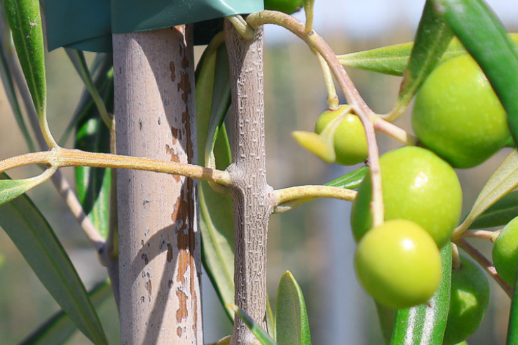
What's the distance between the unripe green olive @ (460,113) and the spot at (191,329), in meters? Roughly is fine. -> 0.09
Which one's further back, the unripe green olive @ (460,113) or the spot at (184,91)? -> spot at (184,91)
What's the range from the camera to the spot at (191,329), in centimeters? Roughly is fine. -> 26
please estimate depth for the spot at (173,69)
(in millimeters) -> 252
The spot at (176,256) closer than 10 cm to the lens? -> No
